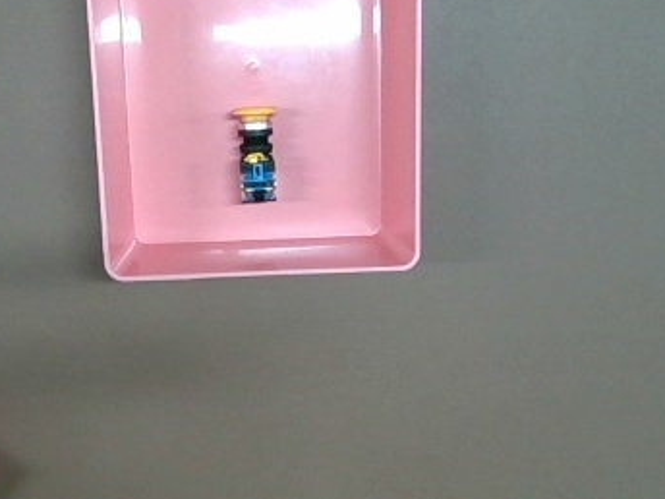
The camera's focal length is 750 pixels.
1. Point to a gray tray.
not in this picture
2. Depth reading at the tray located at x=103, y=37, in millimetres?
563 millimeters
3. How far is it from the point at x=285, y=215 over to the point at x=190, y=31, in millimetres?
176 millimeters
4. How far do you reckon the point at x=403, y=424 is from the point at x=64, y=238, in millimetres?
354 millimeters
